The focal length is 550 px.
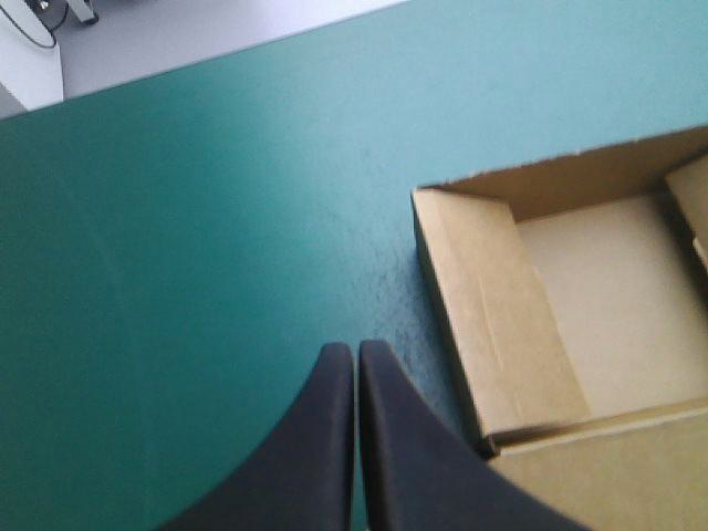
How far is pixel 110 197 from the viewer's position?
548 mm

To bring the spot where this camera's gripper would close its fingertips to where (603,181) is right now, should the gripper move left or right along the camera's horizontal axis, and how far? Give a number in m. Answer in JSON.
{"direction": "right", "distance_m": 0.202}

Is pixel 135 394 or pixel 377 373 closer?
pixel 377 373

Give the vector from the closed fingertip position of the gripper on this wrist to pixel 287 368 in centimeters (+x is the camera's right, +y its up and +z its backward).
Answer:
(-5.4, -7.8, -33.9)

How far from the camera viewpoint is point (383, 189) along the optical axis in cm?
52.1

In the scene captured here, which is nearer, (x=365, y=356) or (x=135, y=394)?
(x=365, y=356)

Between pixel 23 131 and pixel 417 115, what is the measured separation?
422mm

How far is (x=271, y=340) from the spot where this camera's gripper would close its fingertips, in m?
0.361

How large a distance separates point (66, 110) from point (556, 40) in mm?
527

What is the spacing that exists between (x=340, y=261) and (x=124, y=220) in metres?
0.217

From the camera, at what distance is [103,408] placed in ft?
1.508

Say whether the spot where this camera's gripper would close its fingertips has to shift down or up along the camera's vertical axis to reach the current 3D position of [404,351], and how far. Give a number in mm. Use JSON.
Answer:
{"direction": "down", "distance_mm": 63}

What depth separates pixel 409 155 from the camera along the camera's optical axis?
533 mm

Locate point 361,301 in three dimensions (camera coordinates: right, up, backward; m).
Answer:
(0.010, -0.056, -0.478)

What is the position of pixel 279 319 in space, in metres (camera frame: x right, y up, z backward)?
(-0.062, -0.071, -0.477)

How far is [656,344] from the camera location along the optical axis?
437mm

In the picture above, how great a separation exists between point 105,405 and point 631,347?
0.430 meters

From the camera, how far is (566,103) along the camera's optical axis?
53.8 centimetres

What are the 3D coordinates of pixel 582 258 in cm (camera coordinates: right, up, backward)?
(19.9, -1.7, -47.1)

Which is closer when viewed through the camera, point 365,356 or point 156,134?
point 365,356

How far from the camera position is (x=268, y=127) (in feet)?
1.846

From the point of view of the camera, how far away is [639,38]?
56.0 cm

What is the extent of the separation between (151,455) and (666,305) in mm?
432

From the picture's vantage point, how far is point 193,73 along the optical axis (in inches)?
23.80

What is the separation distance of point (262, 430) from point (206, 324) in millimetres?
105
